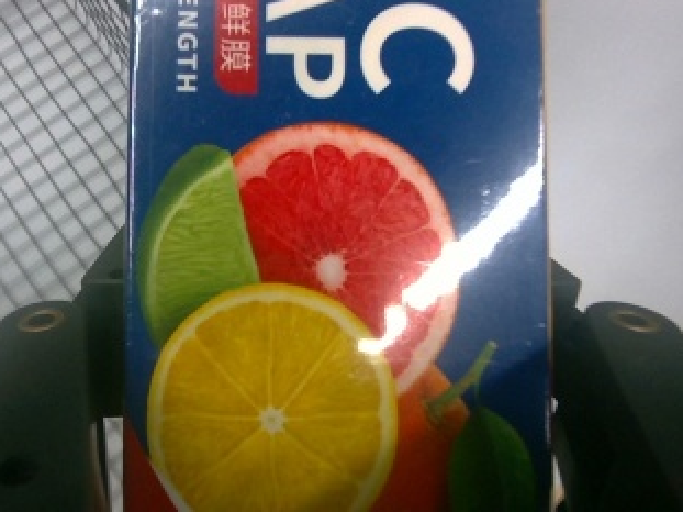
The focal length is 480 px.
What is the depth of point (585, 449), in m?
0.07
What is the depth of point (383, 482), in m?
0.07
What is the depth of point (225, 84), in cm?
7.6
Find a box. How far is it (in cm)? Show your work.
Location: (339, 374)
Edges: (130, 247), (545, 247)
Span in the image = 545 - 130 = 415 px
Real span ≈ 6.5 cm
Depth = focal length × real span / span in the image = 480 × 6.5 / 415 = 7.5 cm
